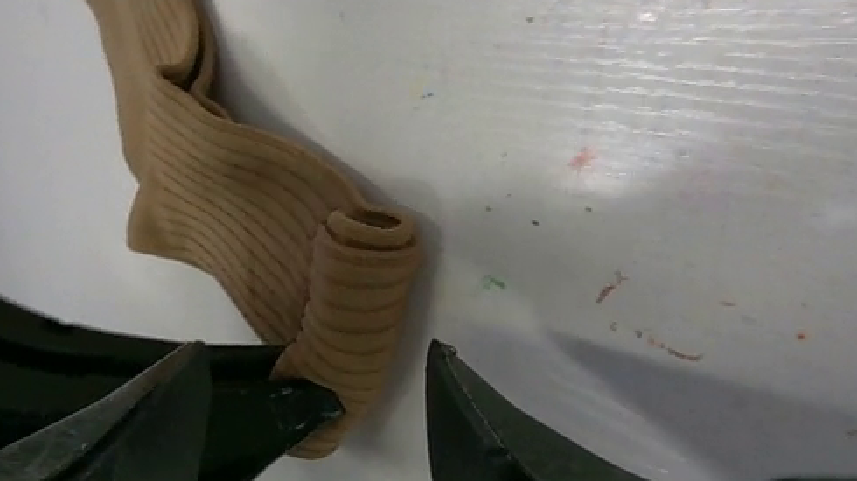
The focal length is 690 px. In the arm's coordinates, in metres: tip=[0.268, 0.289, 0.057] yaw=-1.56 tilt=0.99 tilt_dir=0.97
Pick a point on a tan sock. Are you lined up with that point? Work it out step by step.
Tan sock: at (315, 263)
Spot straight below the gripper: (463, 308)
Offset right in the image ≈ -0.032 m
Offset up in the image ≈ 0.008 m
Image right, in the arm's axes = (cos(yaw), sin(yaw)) = (cos(-1.56), sin(-1.56)) = (0.011, -1.000)
Image up, in the arm's axes = (-sin(yaw), cos(yaw)) = (1.000, 0.011)
Move = offset right × image right + offset up × image up = -0.032 × (0.011, -1.000) + 0.008 × (1.000, 0.011) = (0.008, 0.032) m
Goal = tip + move = (0.268, 0.289) + (0.008, 0.032) = (0.276, 0.321) m
Distance to move = √(0.008² + 0.032²) = 0.033 m
Lined up (within 0.02 m)? 0.033 ≥ 0.02, so no
